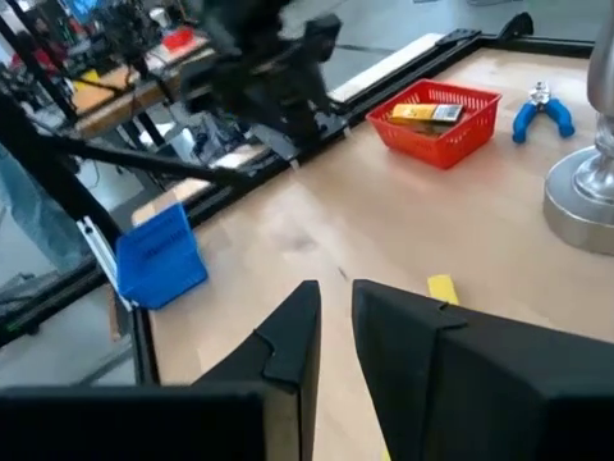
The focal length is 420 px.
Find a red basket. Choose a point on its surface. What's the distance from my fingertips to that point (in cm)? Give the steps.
Where the fingertips would meet: at (341, 299), depth ≈ 10.9 cm
Red basket: at (444, 149), depth ≈ 51.2 cm
Ahead = object depth - fingertip depth = 51.2 - 10.9 = 40.3 cm
Right of the fingertips ≈ 16.6 cm
Down from the fingertips ≈ -11.6 cm
Total distance = sqrt(ahead^2 + right^2 + down^2) = sqrt(40.3^2 + 16.6^2 + (-11.6)^2) = 45.1 cm
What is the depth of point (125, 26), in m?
1.969
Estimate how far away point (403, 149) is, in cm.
58.6
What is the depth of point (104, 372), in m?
1.806
